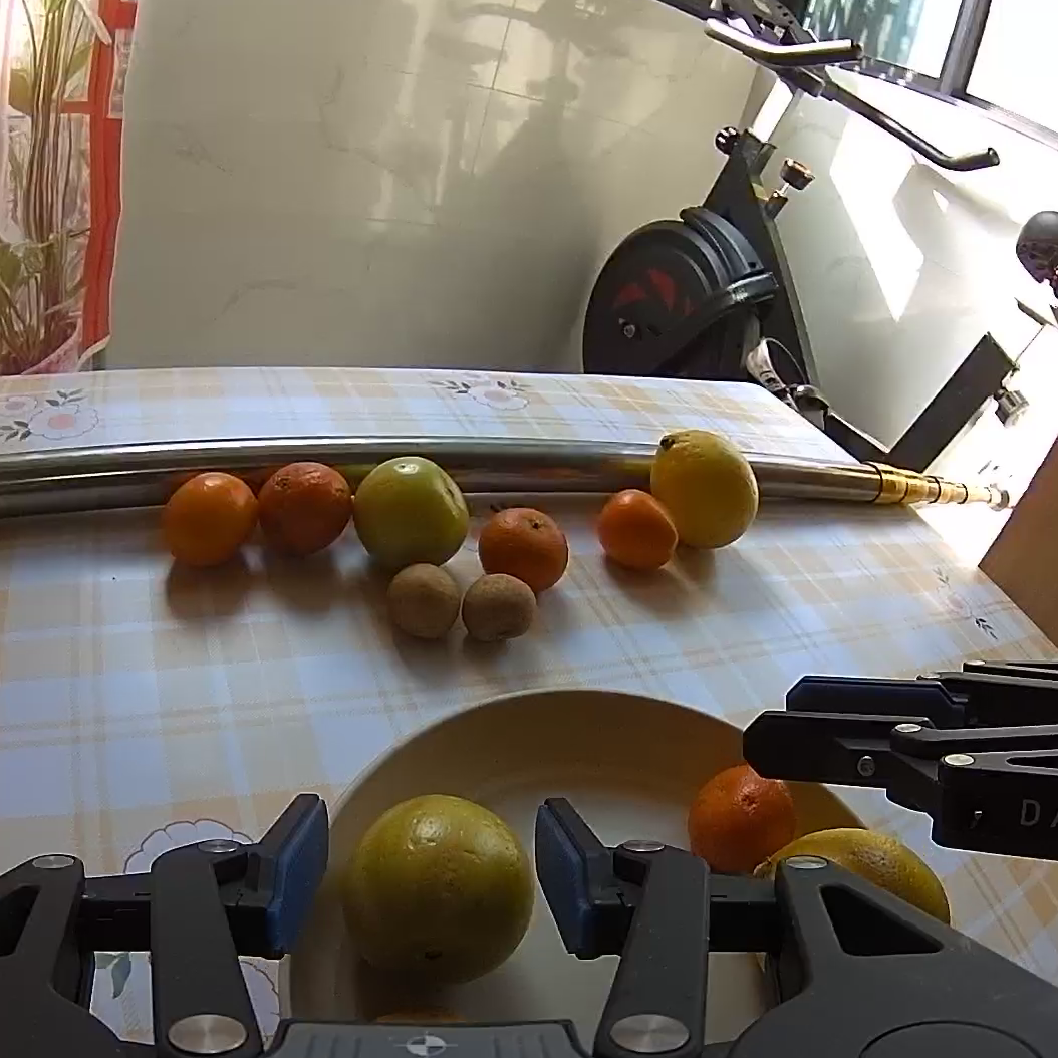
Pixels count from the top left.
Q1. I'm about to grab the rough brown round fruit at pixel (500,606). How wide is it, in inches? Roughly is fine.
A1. About 1 in.

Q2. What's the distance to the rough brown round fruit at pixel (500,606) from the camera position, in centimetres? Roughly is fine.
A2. About 28 cm.

